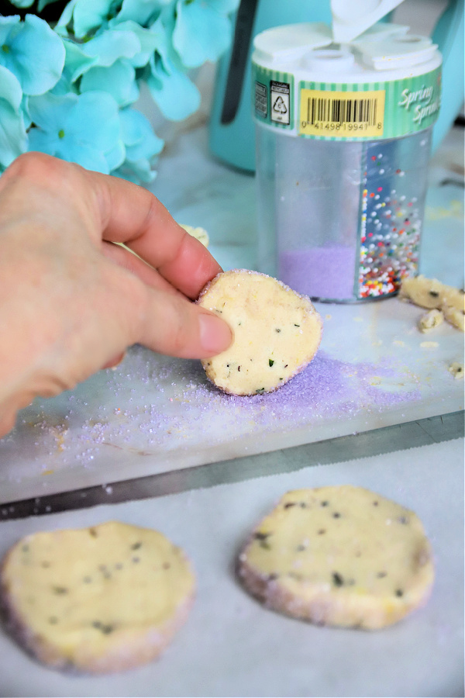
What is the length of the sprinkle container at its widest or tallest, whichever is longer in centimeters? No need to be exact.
9cm
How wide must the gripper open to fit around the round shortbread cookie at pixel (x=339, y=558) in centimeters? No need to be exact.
5cm
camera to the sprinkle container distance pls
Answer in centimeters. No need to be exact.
36cm
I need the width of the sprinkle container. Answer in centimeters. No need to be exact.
6cm
